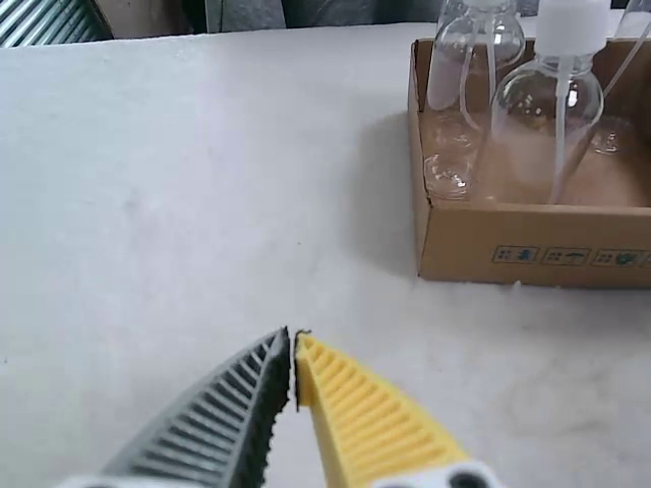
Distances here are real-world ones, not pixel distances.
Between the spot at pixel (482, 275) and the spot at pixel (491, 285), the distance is 0.9 cm.
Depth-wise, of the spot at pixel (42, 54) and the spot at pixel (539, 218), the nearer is the spot at pixel (539, 218).
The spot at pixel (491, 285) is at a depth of 23.2 cm.
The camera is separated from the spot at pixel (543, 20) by 16.1 cm.
